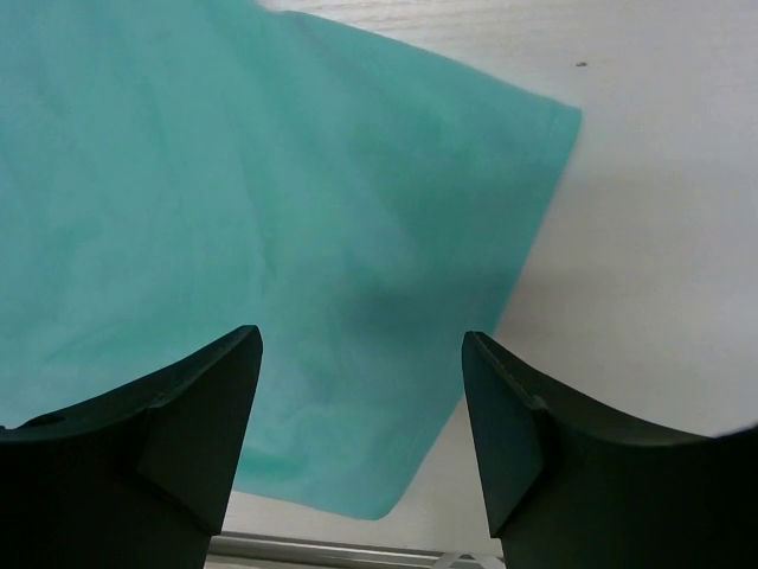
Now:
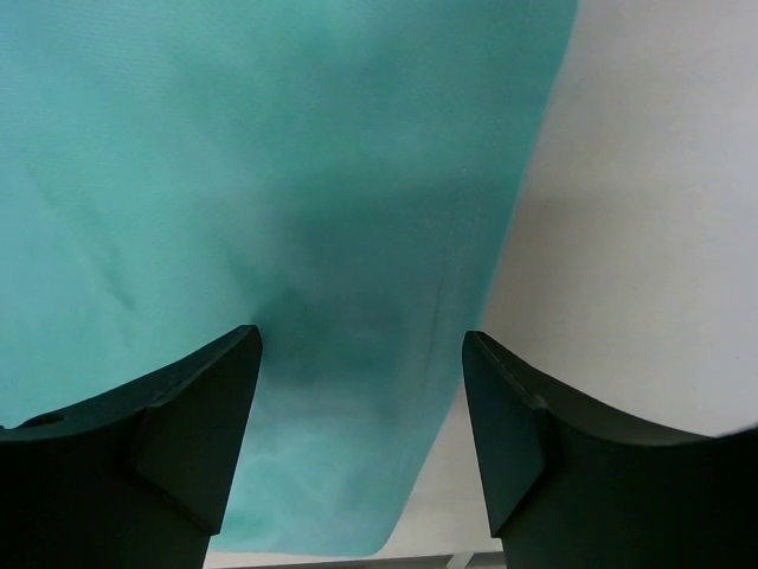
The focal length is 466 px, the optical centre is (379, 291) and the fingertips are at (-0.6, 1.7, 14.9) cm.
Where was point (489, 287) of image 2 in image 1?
[506, 302]
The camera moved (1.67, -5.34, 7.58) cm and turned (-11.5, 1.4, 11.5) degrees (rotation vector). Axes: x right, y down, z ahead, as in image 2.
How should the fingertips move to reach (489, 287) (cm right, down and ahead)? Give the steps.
Match in image 1: (506, 302)
Lens distortion: small
Corrected for the turn = (506, 302) rotated by (11.5, -1.4, -11.5) degrees = (487, 183)
Parallax in y = 183 - 287 = -104 px
Pixels from centre = 183 - 291 = -108 px
Depth = (focal length * move down - pixels from centre * move ahead) / parallax = (466 * (-5.34) - (-108) * 7.58) / (-104) = (-2488.44 - (-818.64)) / (-104) = -1669.8 / (-104) = 16.1 cm
Right of the camera = (x - centre x) * depth / focal length = (489 - 379) * 16.1 / 466 = 3.8 cm
Down from the camera = (y - centre y) * depth / focal length = (287 - 291) * 16.1 / 466 = -0.1 cm
From the fingertips = (right, down, depth) - fingertips = (3.8, -0.1, 16.1) - (-0.6, 1.7, 14.9) = (4.4, -1.8, 1.2) cm
Is that point where the fingertips would close? no
